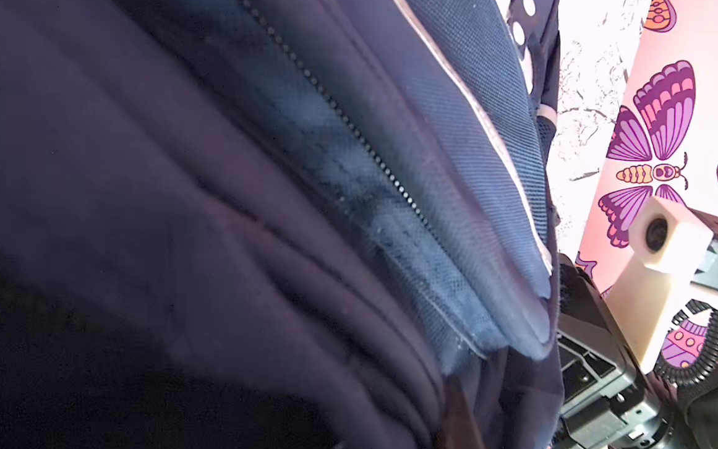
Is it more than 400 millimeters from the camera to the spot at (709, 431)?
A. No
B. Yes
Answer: A.
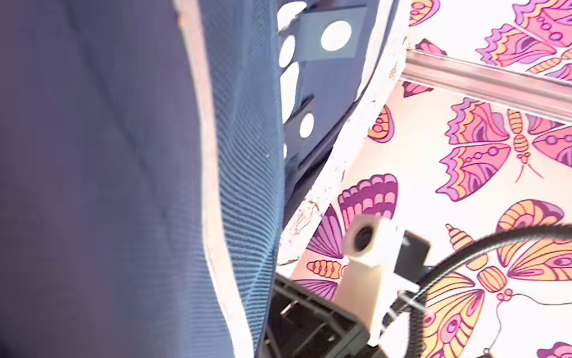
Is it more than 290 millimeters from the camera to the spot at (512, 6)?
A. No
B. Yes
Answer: B.
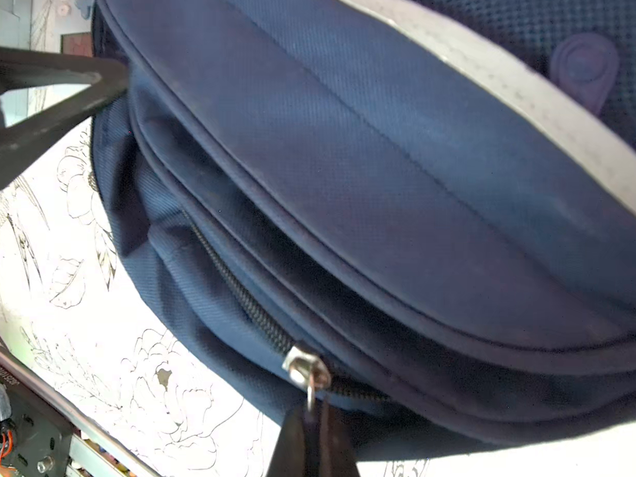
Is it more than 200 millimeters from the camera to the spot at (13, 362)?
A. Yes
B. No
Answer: A.
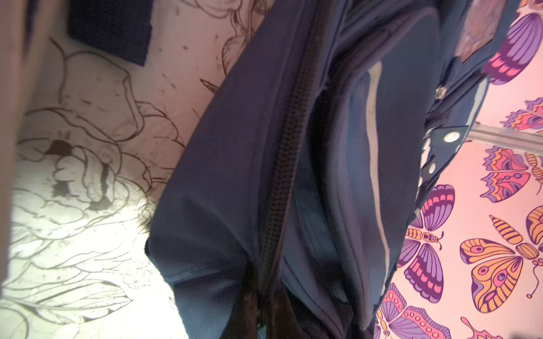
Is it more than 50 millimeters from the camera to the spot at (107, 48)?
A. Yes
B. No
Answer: A.
